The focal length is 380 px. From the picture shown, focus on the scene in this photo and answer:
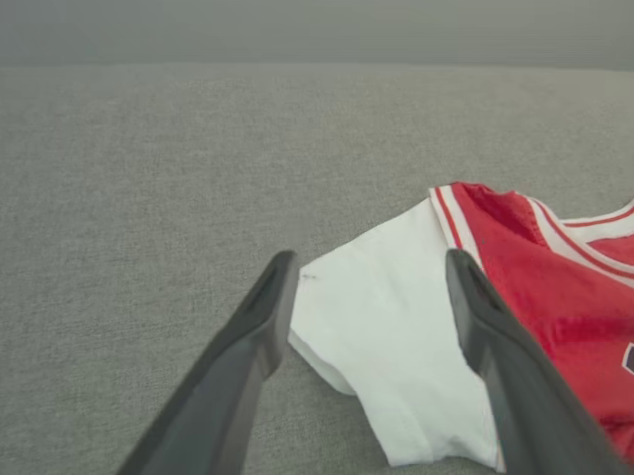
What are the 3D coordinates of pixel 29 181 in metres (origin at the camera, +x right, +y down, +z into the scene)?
(-0.171, -0.034, 0.238)

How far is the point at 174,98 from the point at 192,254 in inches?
5.88

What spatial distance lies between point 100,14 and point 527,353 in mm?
631

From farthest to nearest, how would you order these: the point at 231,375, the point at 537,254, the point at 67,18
1. the point at 67,18
2. the point at 537,254
3. the point at 231,375

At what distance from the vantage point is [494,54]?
0.60 m

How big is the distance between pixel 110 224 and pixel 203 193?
53 mm

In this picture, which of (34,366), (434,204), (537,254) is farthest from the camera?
(434,204)

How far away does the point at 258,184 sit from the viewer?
247 mm

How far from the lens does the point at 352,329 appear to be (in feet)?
0.61

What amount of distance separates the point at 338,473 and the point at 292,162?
0.613ft

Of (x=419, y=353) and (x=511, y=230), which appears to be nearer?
(x=419, y=353)

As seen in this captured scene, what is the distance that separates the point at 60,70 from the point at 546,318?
1.311ft

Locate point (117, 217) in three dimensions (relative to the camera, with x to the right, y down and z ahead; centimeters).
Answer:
(-11.3, -1.2, 22.6)

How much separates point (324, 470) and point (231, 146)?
20.5cm

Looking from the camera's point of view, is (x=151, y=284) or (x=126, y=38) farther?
(x=126, y=38)

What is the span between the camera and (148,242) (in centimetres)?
21.7

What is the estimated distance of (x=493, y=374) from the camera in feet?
0.23

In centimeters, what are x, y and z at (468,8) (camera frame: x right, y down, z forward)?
(22.8, -34.6, 53.6)

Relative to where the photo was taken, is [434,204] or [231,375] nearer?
[231,375]

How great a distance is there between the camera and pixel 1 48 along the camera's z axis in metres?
0.53

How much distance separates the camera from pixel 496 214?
0.720ft

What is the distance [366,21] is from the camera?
54.2 centimetres

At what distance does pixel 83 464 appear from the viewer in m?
0.16
